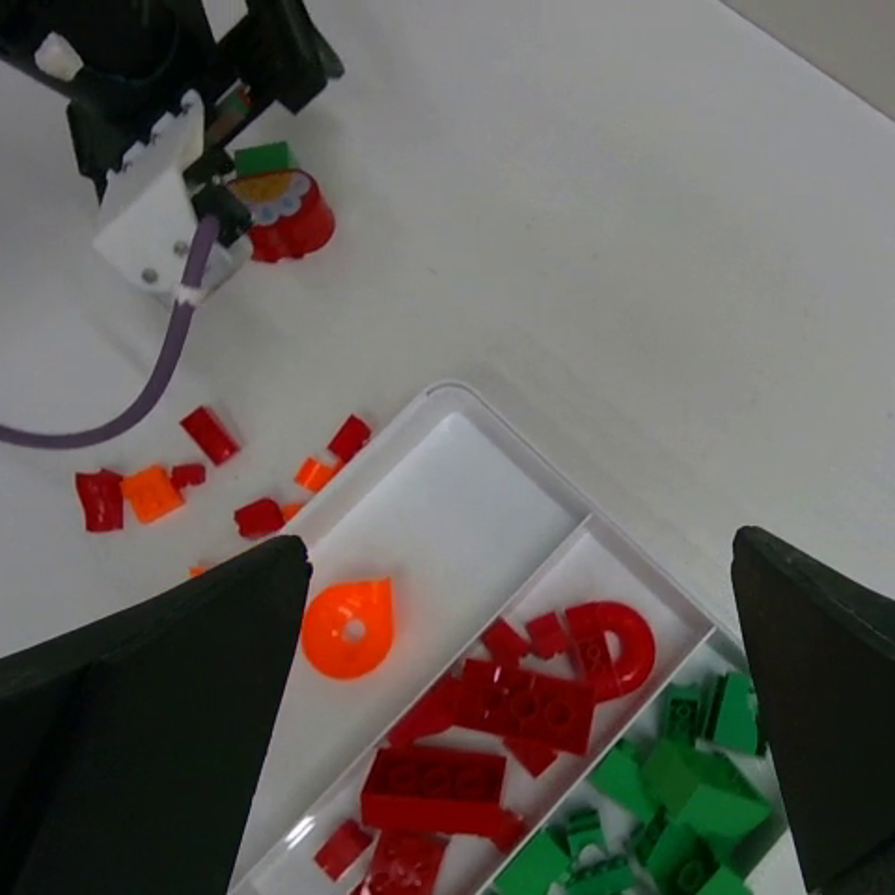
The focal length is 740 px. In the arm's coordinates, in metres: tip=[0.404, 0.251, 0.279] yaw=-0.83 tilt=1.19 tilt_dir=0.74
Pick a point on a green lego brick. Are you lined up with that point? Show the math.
Green lego brick: pixel (618, 774)
Going straight down, the gripper lands at: (535, 635)
Error right in the image ≈ 0.037 m
Error up in the image ≈ -0.063 m
Image right, in the arm's axes = (cos(yaw), sin(yaw)) = (cos(-0.83), sin(-0.83)) = (0.675, -0.738)
Image up, in the arm's axes = (-sin(yaw), cos(yaw)) = (0.738, 0.675)
Move = error right * image right + error up * image up = 0.037 * (0.675, -0.738) + (-0.063) * (0.738, 0.675) = (-0.022, -0.070) m
Target = tip + move = (0.404, 0.251) + (-0.022, -0.070) = (0.382, 0.181) m
Length of the move = sqrt((-0.022)^2 + (-0.070)^2) = 0.073 m
Lined up (within 0.02 m)? 0.073 >= 0.02, so no
